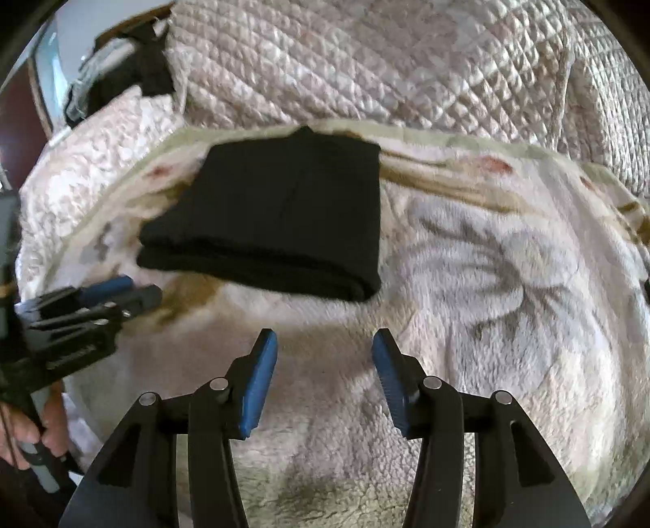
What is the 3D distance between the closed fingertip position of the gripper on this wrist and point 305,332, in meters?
0.013

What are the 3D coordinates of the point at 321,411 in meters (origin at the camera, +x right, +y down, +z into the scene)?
(-0.001, 0.066, 0.105)

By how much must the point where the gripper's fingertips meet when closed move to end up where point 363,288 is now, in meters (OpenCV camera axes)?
(0.021, -0.028, 0.005)

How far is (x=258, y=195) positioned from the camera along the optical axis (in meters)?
0.176

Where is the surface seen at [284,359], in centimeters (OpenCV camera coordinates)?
(-2.1, 4.6, 12.6)

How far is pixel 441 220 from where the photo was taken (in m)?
0.181

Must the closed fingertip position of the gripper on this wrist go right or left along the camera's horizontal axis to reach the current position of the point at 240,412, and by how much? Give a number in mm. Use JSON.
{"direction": "left", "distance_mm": 26}

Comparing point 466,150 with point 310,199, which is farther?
point 466,150

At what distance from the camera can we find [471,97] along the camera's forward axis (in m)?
0.285

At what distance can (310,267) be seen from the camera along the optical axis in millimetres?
137

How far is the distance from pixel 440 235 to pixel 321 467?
167 millimetres

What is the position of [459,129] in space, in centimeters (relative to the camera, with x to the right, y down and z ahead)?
(23.6, -24.8, 33.4)

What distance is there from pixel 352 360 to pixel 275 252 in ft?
0.232

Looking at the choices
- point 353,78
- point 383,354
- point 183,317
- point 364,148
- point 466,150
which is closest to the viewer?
point 383,354

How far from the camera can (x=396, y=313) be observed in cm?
13.5

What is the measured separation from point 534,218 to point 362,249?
0.628 feet

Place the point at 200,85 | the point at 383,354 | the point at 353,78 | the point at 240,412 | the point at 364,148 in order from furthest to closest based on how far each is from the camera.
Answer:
the point at 200,85
the point at 353,78
the point at 364,148
the point at 383,354
the point at 240,412

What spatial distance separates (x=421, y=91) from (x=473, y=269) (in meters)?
0.338

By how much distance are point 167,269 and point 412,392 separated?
198 mm

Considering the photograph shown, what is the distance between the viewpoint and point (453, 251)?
0.524ft

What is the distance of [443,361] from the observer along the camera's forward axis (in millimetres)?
112

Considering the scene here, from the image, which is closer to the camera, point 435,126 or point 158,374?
point 158,374

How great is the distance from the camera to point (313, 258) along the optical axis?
5.23 inches

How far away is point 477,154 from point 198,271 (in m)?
0.348

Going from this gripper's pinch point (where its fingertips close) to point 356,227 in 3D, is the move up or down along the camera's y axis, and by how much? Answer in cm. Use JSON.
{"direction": "up", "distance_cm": 6.4}

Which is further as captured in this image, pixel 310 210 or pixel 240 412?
pixel 310 210

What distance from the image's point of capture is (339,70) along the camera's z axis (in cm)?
33.0
